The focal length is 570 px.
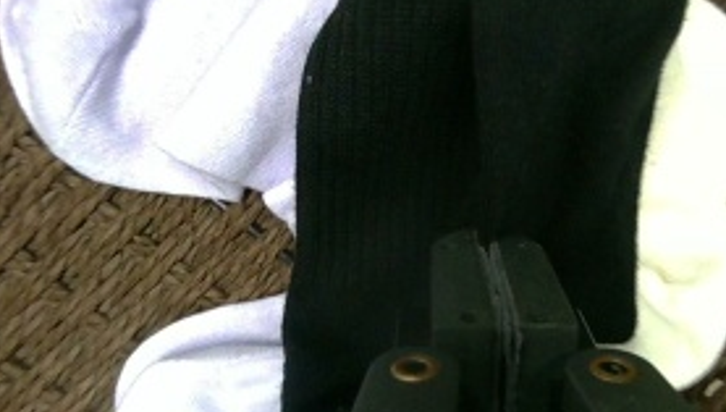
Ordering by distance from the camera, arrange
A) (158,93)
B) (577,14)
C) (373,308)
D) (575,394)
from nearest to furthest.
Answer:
(575,394) < (577,14) < (373,308) < (158,93)

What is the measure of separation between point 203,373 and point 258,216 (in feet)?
0.146

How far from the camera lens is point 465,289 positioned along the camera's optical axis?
89 millimetres

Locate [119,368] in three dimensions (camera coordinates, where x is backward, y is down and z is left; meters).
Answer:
(-0.163, 0.045, 0.067)

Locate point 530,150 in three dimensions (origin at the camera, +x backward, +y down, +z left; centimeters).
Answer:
(-10.6, -1.0, -3.2)

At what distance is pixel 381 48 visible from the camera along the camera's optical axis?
0.341 ft

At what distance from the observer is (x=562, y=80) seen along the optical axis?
10.4 centimetres

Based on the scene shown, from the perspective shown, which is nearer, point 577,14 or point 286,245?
point 577,14

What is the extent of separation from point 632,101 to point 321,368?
90 mm

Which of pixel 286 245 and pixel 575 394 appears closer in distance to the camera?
pixel 575 394

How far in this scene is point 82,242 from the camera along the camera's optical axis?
159mm

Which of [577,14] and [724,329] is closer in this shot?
[577,14]

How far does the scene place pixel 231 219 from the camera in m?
0.158

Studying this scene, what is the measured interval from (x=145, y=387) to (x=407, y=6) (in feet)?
0.392

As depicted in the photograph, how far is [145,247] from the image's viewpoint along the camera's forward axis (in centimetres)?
15.9

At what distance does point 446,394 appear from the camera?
65 millimetres

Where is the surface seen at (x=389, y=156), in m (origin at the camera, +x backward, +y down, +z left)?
(-0.114, -0.010, -0.005)

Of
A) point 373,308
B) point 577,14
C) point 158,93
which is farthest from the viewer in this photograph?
point 158,93

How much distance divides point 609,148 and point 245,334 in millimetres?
104

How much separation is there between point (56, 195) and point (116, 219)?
1.6cm

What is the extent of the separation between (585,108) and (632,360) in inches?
2.23

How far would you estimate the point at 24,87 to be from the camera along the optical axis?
148 millimetres

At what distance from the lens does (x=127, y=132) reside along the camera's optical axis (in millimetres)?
148
